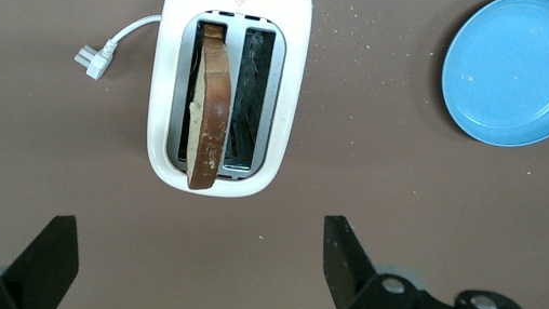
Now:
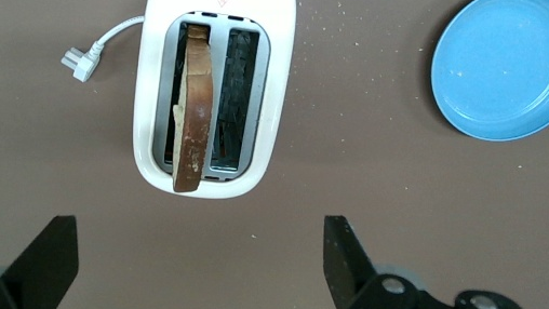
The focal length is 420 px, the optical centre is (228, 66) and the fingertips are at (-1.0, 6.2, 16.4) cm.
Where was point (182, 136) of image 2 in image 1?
[200, 133]
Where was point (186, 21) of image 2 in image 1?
[203, 19]
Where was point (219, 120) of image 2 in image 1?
[232, 120]
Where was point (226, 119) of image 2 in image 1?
[238, 119]
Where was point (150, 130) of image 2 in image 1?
[165, 127]
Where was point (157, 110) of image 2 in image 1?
[172, 108]
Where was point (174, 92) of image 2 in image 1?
[189, 90]
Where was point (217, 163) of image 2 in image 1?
[230, 162]
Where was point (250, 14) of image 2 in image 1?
[266, 14]
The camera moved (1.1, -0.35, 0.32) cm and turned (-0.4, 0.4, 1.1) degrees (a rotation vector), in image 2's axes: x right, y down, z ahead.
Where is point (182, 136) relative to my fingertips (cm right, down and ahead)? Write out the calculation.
Match in image 1: (200, 133)
Lens distortion: small
With the camera's turn undone = (200, 133) rotated by (0.4, -0.4, -1.1) degrees = (198, 131)
Parallax in x = 198 - 182 = 16 px
Pixels from centre = 198 - 228 = -30 px
Depth = (focal length * move right - pixels from centre * move ahead) / parallax = (420 * 1.1 - (-30) * 0.32) / 16 = (462 - (-9.6)) / 16 = 471.6 / 16 = 29.5 cm
Right of the camera = (x - centre x) * depth / focal length = (182 - 228) * 29.5 / 420 = -3.2 cm
Down from the camera = (y - centre y) * depth / focal length = (136 - 66) * 29.5 / 420 = 4.9 cm
From the fingertips = (right, down, depth) - fingertips = (-3.2, 4.9, 29.5) - (-1.0, 6.2, 16.4) = (-2.2, -1.3, 13.1) cm
Between the fingers? no
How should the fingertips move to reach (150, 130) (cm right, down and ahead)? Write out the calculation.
Match in image 1: (165, 127)
Lens distortion: small
With the camera's turn undone = (165, 127) rotated by (0.4, -0.4, -1.1) degrees = (163, 125)
Parallax in x = 163 - 150 = 13 px
Pixels from centre = 163 - 228 = -65 px
Depth = (focal length * move right - pixels from centre * move ahead) / parallax = (420 * 1.1 - (-65) * 0.32) / 13 = (462 - (-20.8)) / 13 = 482.8 / 13 = 37.1 cm
Right of the camera = (x - centre x) * depth / focal length = (150 - 228) * 37.1 / 420 = -6.9 cm
Down from the camera = (y - centre y) * depth / focal length = (130 - 66) * 37.1 / 420 = 5.7 cm
From the fingertips = (right, down, depth) - fingertips = (-6.9, 5.7, 37.1) - (-1.0, 6.2, 16.4) = (-5.9, -0.5, 20.7) cm
Between the fingers? no
